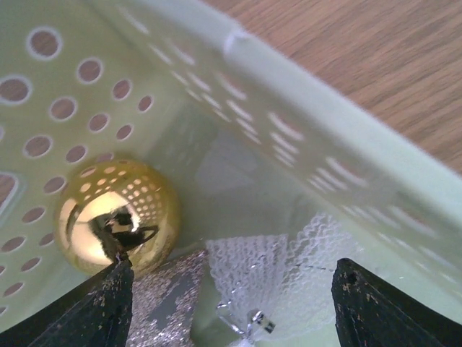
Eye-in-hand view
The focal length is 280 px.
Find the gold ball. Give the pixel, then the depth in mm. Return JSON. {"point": [115, 220], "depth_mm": 102}
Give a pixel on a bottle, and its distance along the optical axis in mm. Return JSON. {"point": null, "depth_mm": null}
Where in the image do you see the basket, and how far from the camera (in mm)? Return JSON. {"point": [303, 137], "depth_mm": 58}
